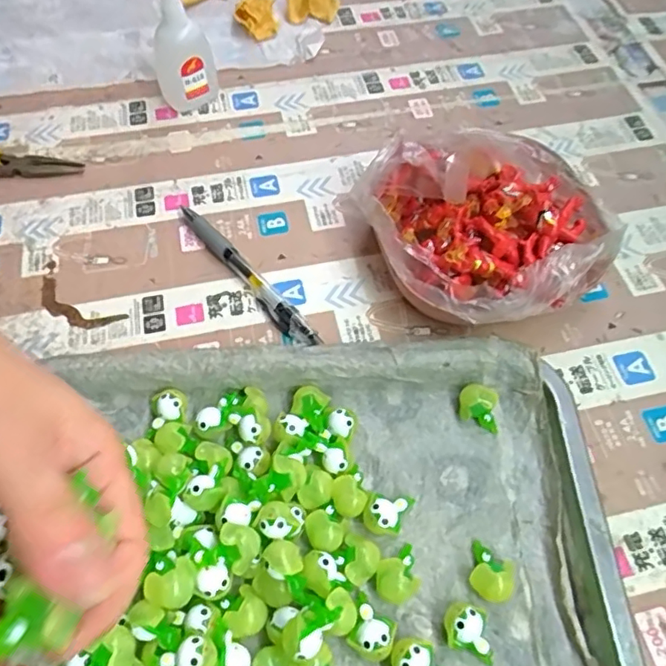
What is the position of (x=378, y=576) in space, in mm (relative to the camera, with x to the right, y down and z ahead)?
(21, 114, 271)

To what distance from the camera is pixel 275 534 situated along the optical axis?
0.861 ft

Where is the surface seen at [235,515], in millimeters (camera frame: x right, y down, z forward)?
(-45, 85, 269)

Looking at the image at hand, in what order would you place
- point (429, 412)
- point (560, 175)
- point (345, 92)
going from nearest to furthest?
point (429, 412) → point (560, 175) → point (345, 92)

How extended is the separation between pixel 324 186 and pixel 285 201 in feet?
0.10

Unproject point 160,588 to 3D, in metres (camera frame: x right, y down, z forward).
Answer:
(-0.075, 0.111, 0.249)

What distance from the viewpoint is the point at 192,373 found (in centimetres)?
31.4

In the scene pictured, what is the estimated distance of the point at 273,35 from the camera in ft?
1.68

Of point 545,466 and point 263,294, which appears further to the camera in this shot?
point 263,294

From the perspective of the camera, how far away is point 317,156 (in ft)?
1.45

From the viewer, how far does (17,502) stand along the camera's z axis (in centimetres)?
14.9

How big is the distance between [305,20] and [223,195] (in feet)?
0.72

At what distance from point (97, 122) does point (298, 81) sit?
164 mm

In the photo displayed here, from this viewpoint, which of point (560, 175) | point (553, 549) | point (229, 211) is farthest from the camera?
point (229, 211)

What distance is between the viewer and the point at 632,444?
32.0 centimetres

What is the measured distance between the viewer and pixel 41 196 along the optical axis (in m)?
0.41

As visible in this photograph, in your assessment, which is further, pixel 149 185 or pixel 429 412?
pixel 149 185

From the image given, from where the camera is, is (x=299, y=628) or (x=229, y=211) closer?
(x=299, y=628)

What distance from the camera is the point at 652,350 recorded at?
1.145 feet

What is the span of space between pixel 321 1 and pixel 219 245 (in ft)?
0.96

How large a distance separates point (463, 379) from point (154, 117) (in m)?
0.32

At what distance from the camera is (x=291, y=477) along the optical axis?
10.85 inches

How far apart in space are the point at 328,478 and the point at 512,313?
132 millimetres
